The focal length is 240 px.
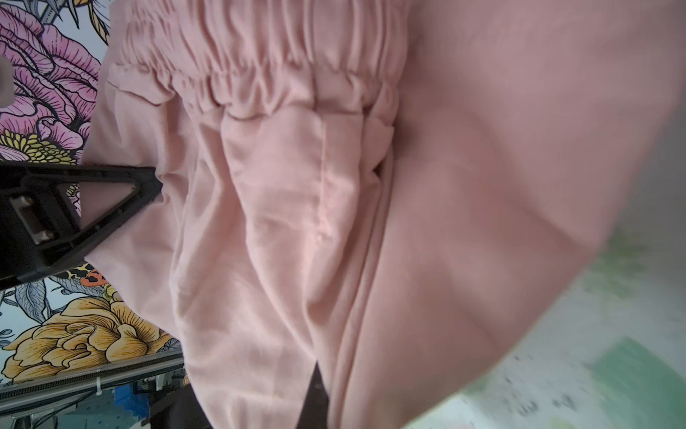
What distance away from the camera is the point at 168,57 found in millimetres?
118

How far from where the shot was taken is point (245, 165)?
0.292ft

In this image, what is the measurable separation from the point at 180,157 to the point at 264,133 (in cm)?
11.9

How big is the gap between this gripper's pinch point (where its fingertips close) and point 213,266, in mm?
78

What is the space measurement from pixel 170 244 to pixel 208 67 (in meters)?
0.132

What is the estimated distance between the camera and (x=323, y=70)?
76 millimetres

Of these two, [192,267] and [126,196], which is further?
[126,196]

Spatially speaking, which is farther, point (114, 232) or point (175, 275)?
point (114, 232)

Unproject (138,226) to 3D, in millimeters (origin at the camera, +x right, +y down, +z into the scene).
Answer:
(-145, 0, 176)

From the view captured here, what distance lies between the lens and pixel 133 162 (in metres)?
0.170

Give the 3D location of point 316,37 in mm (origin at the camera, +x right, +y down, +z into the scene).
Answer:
(-6, -53, 72)

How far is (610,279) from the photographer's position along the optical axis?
0.123 metres

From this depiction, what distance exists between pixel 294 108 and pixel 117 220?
0.553 ft

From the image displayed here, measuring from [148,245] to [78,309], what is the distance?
0.501 metres

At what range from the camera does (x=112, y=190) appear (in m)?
0.168

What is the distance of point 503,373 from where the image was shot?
155 mm

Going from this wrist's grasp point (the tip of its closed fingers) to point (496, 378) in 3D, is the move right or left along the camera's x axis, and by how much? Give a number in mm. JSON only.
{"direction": "right", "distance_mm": 106}

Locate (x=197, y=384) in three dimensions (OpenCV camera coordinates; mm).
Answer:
(-73, 77, 126)

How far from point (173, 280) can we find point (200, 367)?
46 millimetres

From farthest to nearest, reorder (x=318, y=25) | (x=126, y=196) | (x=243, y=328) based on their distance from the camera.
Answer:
(x=126, y=196) → (x=243, y=328) → (x=318, y=25)

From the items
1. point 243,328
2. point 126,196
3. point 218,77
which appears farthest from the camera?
point 126,196

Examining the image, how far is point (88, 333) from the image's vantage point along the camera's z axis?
1.651 ft

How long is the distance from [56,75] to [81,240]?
337mm

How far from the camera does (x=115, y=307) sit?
51.0 cm

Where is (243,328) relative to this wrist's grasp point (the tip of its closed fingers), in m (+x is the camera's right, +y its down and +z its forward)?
(-0.047, -0.002, 0.028)

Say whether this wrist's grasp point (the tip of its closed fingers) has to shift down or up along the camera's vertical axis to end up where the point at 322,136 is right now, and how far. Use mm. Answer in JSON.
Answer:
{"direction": "up", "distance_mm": 77}

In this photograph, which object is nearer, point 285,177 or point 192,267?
point 285,177
